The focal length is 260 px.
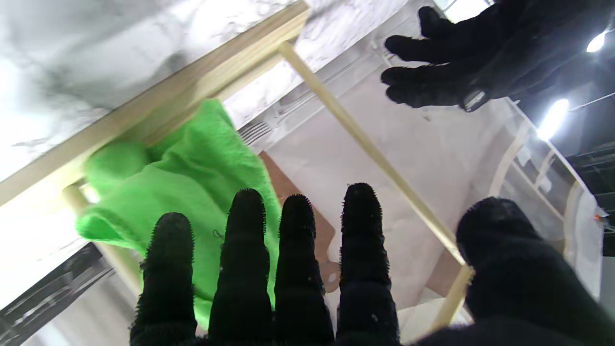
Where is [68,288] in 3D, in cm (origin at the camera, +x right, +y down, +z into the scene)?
(-36.1, 17.4, 40.3)

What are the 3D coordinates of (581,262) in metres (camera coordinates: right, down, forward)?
(0.917, 0.280, 0.837)

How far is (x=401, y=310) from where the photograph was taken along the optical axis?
538 mm

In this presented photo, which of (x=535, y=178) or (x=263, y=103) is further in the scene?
(x=535, y=178)

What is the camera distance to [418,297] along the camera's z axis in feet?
1.839

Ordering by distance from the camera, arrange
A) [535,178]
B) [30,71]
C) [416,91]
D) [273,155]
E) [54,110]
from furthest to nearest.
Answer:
[535,178] > [273,155] > [416,91] > [54,110] > [30,71]

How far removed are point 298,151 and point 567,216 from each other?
1054 millimetres

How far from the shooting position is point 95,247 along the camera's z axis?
42.2 cm

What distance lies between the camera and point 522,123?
1044 mm

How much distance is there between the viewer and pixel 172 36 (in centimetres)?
18.9

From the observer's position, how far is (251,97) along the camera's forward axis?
1.411 ft

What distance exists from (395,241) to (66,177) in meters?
0.572

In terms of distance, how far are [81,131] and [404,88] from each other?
0.881 feet

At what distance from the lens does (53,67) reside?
14.1 cm

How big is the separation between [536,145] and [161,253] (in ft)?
4.502

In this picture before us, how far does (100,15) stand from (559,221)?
1292 mm

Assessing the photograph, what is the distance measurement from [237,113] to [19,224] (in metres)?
0.299

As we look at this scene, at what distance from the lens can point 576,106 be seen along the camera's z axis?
3.745 meters

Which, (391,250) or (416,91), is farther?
(391,250)

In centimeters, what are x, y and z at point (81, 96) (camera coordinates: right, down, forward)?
(-14.4, -5.3, 17.2)

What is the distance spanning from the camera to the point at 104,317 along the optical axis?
0.403m

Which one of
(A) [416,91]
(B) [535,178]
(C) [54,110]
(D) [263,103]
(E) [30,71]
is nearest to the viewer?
(E) [30,71]

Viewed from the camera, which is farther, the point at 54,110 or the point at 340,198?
the point at 340,198
